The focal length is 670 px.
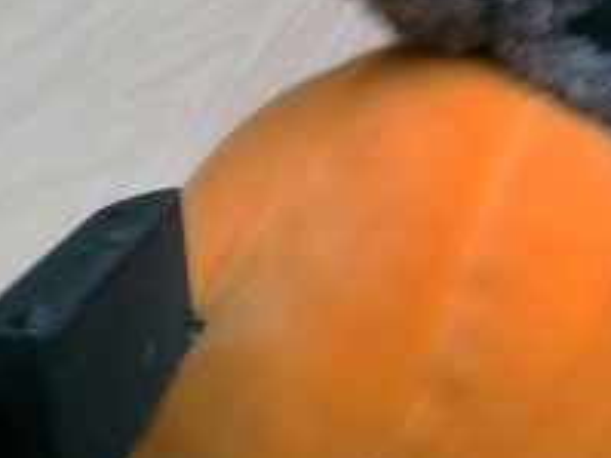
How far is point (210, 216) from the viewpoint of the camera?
10.5 centimetres

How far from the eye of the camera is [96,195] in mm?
244

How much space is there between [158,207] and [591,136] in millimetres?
71

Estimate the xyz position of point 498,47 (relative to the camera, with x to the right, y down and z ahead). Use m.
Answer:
(0.034, -0.032, 0.114)

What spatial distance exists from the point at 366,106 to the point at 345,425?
0.186 feet

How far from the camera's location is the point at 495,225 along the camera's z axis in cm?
9.8

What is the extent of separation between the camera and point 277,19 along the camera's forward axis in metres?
0.33

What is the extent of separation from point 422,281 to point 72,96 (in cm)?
22.3

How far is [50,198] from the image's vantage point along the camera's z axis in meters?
0.24

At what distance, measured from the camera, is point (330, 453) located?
8.2 centimetres

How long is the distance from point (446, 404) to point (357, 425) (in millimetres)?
11

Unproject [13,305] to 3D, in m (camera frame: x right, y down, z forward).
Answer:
(-0.028, 0.007, 0.070)

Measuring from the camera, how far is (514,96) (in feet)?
0.36

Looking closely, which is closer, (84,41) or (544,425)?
(544,425)

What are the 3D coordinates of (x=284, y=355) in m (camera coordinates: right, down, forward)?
(-0.002, 0.016, 0.088)

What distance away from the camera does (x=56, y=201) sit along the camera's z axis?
0.24m

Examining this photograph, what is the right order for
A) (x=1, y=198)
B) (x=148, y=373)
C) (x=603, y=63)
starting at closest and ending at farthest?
(x=148, y=373) < (x=603, y=63) < (x=1, y=198)

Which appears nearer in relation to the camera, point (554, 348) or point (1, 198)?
point (554, 348)

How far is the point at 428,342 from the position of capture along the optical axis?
0.09m

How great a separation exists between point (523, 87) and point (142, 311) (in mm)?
73

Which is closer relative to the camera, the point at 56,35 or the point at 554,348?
the point at 554,348

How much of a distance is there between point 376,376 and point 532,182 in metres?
0.04

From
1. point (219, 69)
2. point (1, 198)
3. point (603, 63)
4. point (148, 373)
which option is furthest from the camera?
point (219, 69)
